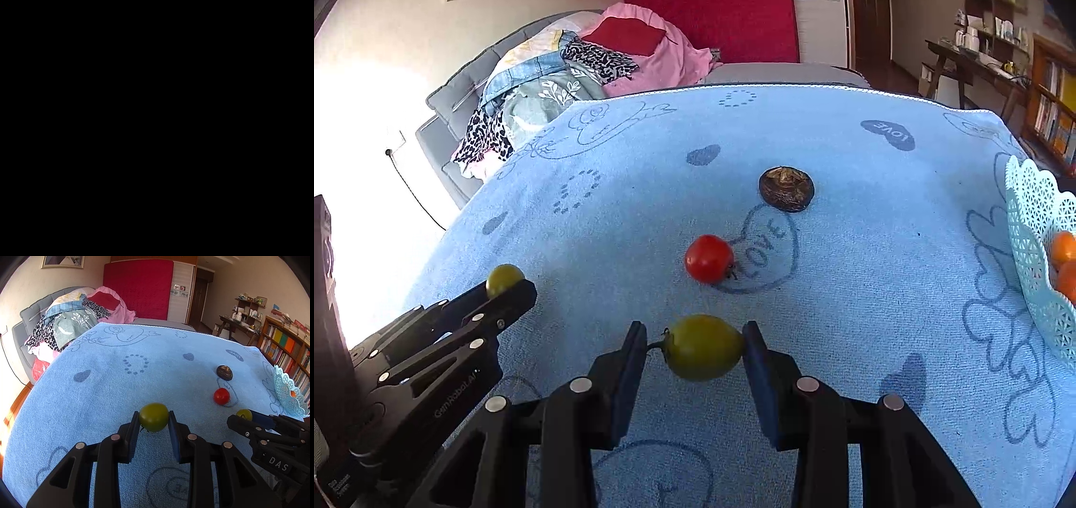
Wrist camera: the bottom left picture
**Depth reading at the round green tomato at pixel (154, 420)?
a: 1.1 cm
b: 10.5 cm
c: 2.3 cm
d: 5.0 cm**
b

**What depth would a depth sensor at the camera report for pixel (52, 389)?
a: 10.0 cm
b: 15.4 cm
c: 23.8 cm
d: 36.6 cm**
b

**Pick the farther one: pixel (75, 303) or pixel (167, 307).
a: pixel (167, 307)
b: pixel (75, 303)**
a

